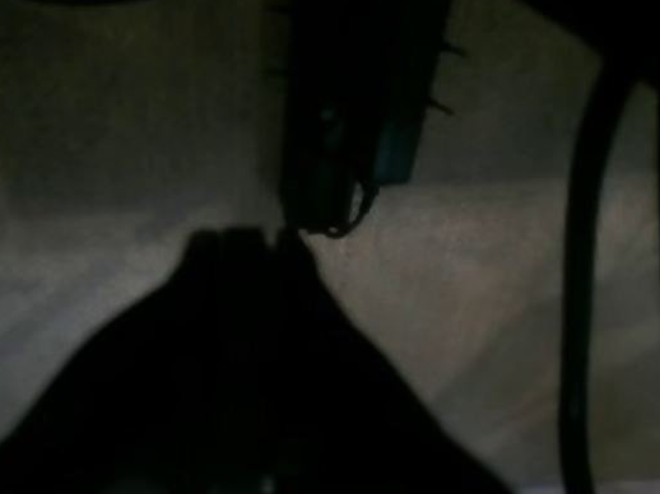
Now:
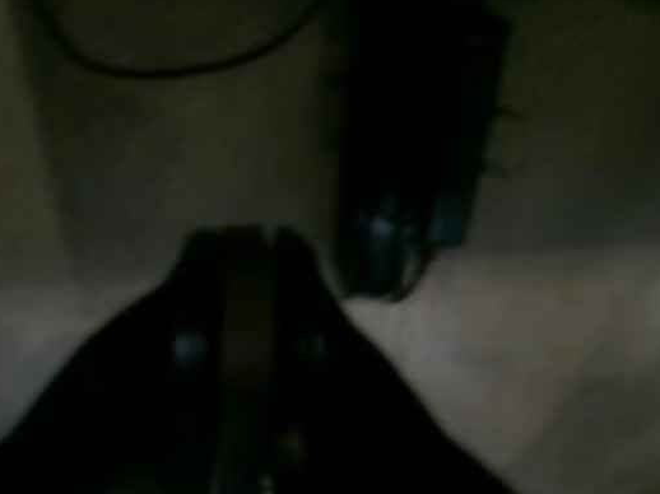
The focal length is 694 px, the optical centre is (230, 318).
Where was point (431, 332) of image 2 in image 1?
[376, 262]
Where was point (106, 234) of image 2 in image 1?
[46, 168]
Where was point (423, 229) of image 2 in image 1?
[369, 165]
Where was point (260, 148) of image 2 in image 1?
[203, 79]
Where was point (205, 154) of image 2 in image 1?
[145, 86]
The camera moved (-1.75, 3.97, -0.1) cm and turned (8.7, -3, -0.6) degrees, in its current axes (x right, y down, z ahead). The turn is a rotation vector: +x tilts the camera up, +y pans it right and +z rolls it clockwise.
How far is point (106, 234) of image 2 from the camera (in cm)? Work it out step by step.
In image 1: (46, 168)
Lens distortion: small
Without the rotation = (46, 168) rotated by (-8.7, 3, 0.6) degrees = (89, 275)
Disparity in y = 275 - 234 = 41 px
Pixels from centre = 275 - 318 = -43 px
Depth = (focal length * move down - pixels from centre * move ahead) / disparity = (694 * 3.97 - (-43) * (-0.1)) / 41 = (2755.18 - 4.3) / 41 = 2750.88 / 41 = 67.1 cm
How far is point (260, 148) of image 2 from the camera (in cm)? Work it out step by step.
In image 1: (203, 79)
Lens distortion: small
Without the rotation = (203, 79) rotated by (-8.7, 3, 0.6) degrees = (242, 192)
Disparity in y = 192 - 148 = 44 px
Pixels from centre = 192 - 318 = -126 px
Depth = (focal length * move down - pixels from centre * move ahead) / disparity = (694 * 3.97 - (-126) * (-0.1)) / 44 = (2755.18 - 12.6) / 44 = 2742.58 / 44 = 62.3 cm
